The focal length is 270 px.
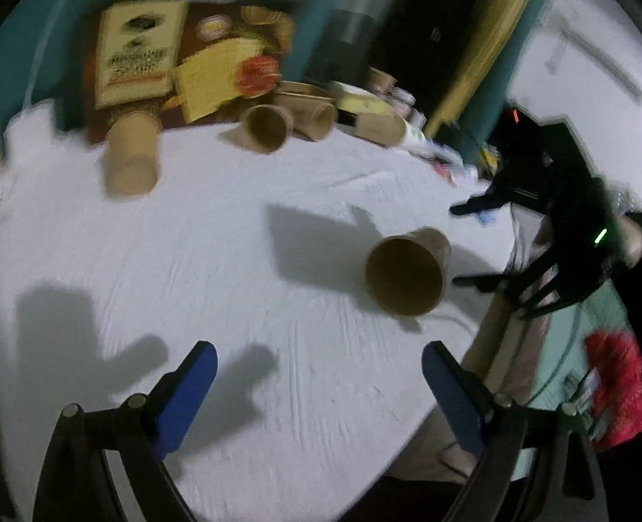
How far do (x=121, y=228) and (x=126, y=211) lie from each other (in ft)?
0.081

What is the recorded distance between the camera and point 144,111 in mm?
287

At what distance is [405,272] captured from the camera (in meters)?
0.276

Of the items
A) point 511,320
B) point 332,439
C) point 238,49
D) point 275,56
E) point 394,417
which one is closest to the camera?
point 332,439

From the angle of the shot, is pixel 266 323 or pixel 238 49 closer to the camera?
pixel 266 323

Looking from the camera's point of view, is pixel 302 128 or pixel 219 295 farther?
pixel 302 128

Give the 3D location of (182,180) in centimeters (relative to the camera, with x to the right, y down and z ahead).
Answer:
(-15.8, -9.3, 27.0)

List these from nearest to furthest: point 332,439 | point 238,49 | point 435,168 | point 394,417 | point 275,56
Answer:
point 332,439 < point 394,417 < point 238,49 < point 275,56 < point 435,168

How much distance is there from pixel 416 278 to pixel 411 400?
5.06 inches

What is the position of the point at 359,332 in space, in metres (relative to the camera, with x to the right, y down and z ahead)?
(0.032, 0.059, 0.214)

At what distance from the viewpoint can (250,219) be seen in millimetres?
262

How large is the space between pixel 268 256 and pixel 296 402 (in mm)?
129

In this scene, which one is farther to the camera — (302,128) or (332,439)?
(302,128)

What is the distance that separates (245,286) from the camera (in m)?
0.209

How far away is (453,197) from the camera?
19.22 inches

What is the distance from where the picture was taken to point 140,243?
197mm

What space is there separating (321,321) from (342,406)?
70 mm

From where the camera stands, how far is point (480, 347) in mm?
1210

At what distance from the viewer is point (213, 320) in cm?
17.9

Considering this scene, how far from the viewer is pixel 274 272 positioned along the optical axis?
228 millimetres

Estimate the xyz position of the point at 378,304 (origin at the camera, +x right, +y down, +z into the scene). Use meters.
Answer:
(0.053, 0.040, 0.240)

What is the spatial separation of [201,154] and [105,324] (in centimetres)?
25.9

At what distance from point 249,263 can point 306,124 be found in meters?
0.300
